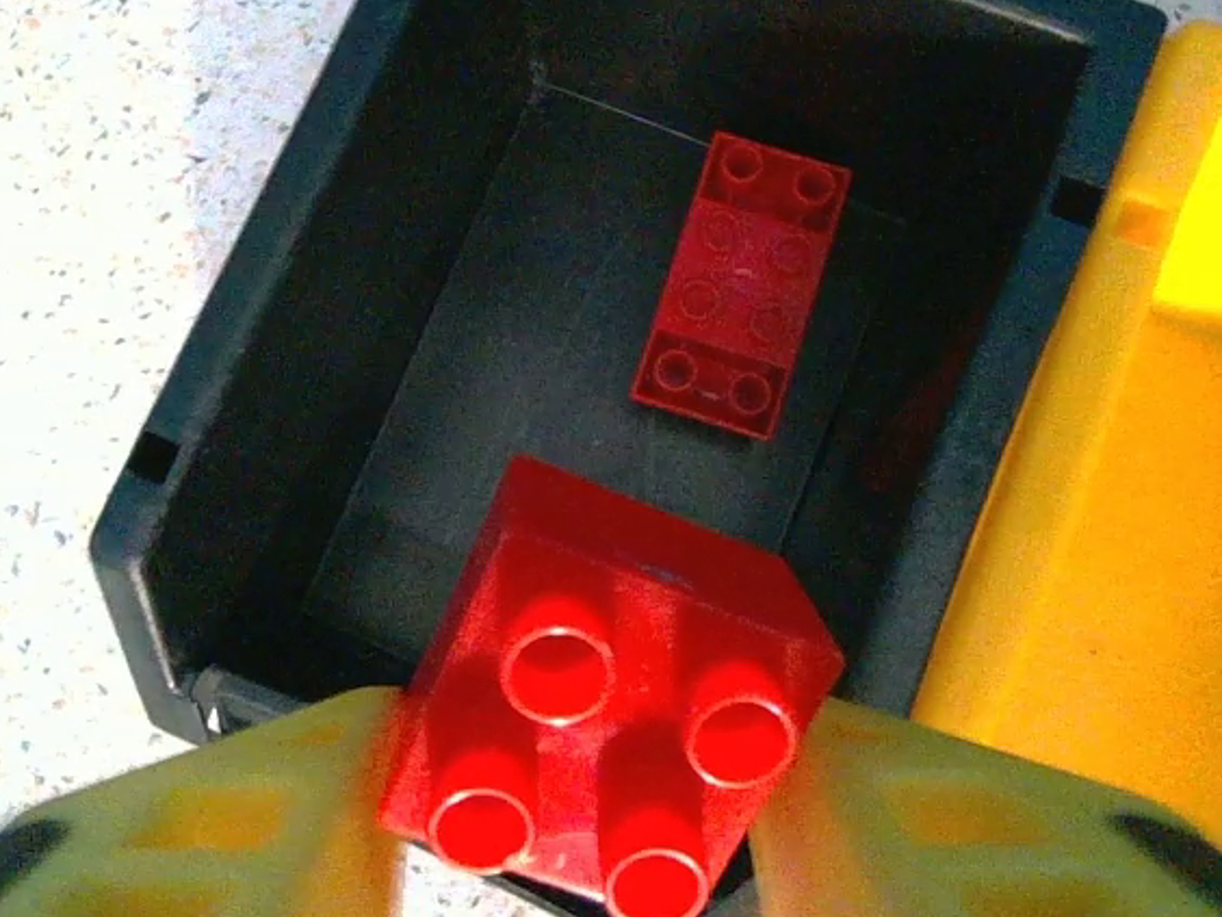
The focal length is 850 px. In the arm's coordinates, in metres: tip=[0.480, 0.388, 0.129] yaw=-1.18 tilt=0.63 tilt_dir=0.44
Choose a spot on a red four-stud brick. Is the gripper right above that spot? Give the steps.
Red four-stud brick: at (607, 722)
Where the gripper would land: (579, 731)
Gap right in the image ≈ 0.004 m
Gap up in the image ≈ 0.004 m
Image right, in the arm's axes = (cos(yaw), sin(yaw)) = (cos(-1.18), sin(-1.18)) = (0.381, -0.925)
Image up, in the arm's axes = (-sin(yaw), cos(yaw)) = (0.925, 0.381)
Move = gap right * image right + gap up * image up = 0.004 * (0.381, -0.925) + 0.004 * (0.925, 0.381) = (0.005, -0.002) m
Target = tip + move = (0.480, 0.388) + (0.005, -0.002) = (0.485, 0.386) m
Distance to move = sqrt(0.005^2 + (-0.002)^2) = 0.005 m
Lined up (within 0.02 m)? 0.005 < 0.02, so yes
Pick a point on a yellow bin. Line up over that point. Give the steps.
Yellow bin: at (1149, 517)
Where the gripper would land: (579, 731)
Gap right in the image ≈ 0.128 m
Gap up in the image ≈ 0.028 m
Image right, in the arm's axes = (cos(yaw), sin(yaw)) = (cos(-1.18), sin(-1.18)) = (0.381, -0.925)
Image up, in the arm's axes = (-sin(yaw), cos(yaw)) = (0.925, 0.381)
Move = gap right * image right + gap up * image up = 0.128 * (0.381, -0.925) + 0.028 * (0.925, 0.381) = (0.075, -0.108) m
Target = tip + move = (0.480, 0.388) + (0.075, -0.108) = (0.555, 0.280) m
Distance to move = sqrt(0.075^2 + (-0.108)^2) = 0.131 m
Lined up already (within 0.02 m)? 0.131 >= 0.02, so no
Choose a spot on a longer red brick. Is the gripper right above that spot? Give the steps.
Longer red brick: at (744, 285)
Where the gripper would land: (579, 731)
Gap right in the image ≈ 0.034 m
Gap up in the image ≈ 0.078 m
Image right, in the arm's axes = (cos(yaw), sin(yaw)) = (cos(-1.18), sin(-1.18)) = (0.381, -0.925)
Image up, in the arm's axes = (-sin(yaw), cos(yaw)) = (0.925, 0.381)
Move = gap right * image right + gap up * image up = 0.034 * (0.381, -0.925) + 0.078 * (0.925, 0.381) = (0.085, -0.002) m
Target = tip + move = (0.480, 0.388) + (0.085, -0.002) = (0.565, 0.386) m
Distance to move = sqrt(0.085^2 + (-0.002)^2) = 0.085 m
Lined up (within 0.02 m)? 0.085 >= 0.02, so no
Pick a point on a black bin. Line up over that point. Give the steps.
Black bin: at (250, 397)
Where the gripper would land: (579, 731)
Gap right in the image ≈ -0.054 m
Gap up in the image ≈ 0.045 m
Image right, in the arm's axes = (cos(yaw), sin(yaw)) = (cos(-1.18), sin(-1.18)) = (0.381, -0.925)
Image up, in the arm's axes = (-sin(yaw), cos(yaw)) = (0.925, 0.381)
Move = gap right * image right + gap up * image up = -0.054 * (0.381, -0.925) + 0.045 * (0.925, 0.381) = (0.021, 0.067) m
Target = tip + move = (0.480, 0.388) + (0.021, 0.067) = (0.501, 0.455) m
Distance to move = sqrt(0.021^2 + 0.067^2) = 0.070 m
Lined up already (within 0.02 m)? 0.070 >= 0.02, so no
